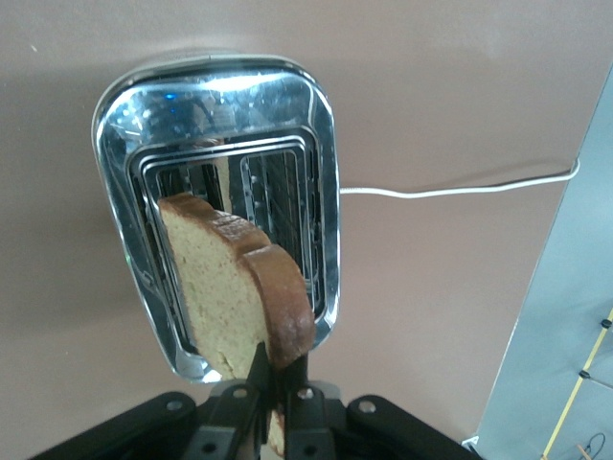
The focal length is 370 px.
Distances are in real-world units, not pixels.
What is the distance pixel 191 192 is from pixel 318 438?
18.7cm

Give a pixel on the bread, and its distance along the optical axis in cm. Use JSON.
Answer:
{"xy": [235, 287], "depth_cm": 15.8}

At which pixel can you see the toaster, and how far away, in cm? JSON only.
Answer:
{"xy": [316, 191], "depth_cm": 26.5}

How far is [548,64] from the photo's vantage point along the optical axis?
1.659 ft

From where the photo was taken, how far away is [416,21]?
421 mm

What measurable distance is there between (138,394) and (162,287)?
34.6cm

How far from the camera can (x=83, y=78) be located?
33.9cm

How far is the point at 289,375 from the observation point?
0.435 feet

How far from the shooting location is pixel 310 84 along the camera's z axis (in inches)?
9.03

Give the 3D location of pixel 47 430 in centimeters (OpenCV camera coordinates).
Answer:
(-34.8, 26.5, 48.9)

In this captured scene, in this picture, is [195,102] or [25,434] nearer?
[195,102]

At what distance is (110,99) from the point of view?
202 mm

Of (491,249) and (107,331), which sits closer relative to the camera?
(107,331)

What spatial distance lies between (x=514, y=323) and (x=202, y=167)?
74.6cm

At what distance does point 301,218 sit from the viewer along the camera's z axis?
27.7cm

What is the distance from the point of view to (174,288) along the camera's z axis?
0.26m

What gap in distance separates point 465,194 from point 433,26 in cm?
24.1

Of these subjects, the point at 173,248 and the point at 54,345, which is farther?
the point at 54,345

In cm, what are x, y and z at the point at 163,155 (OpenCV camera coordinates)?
(-8.6, -4.5, 21.8)
